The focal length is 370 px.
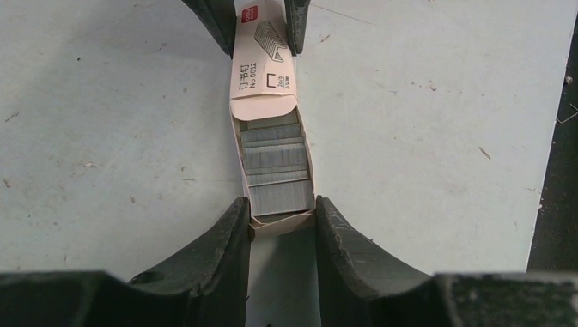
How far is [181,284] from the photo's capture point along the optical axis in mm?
66

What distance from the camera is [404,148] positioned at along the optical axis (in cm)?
16.4

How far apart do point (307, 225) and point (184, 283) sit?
0.09 metres

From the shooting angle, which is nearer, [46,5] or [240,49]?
[240,49]

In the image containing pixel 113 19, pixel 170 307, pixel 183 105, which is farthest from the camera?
pixel 113 19

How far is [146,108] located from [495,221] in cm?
16.5

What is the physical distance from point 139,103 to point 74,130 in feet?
0.11

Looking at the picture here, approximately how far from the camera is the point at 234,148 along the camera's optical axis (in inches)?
6.66

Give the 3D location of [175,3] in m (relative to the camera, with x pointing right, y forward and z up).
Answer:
(-0.065, 0.210, 0.092)

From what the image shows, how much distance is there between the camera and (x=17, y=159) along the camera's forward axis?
174mm

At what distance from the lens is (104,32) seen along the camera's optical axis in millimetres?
205

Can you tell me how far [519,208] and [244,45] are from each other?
0.14 m

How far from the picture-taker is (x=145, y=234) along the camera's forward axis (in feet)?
0.51

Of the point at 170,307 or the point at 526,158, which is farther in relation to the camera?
the point at 526,158

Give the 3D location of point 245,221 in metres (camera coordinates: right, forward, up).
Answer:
(-0.014, 0.121, -0.019)

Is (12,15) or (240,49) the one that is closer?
(240,49)

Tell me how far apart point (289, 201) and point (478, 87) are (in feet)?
0.35

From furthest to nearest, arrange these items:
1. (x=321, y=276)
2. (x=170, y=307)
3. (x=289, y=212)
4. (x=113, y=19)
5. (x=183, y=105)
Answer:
1. (x=113, y=19)
2. (x=183, y=105)
3. (x=289, y=212)
4. (x=321, y=276)
5. (x=170, y=307)

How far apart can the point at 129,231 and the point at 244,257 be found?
7.2 centimetres

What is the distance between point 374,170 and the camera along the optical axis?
16.0cm

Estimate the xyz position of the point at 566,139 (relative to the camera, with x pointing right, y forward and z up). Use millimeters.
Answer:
(134, 177, 12)

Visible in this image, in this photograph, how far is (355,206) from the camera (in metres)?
0.15

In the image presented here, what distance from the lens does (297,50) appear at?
6.62 inches
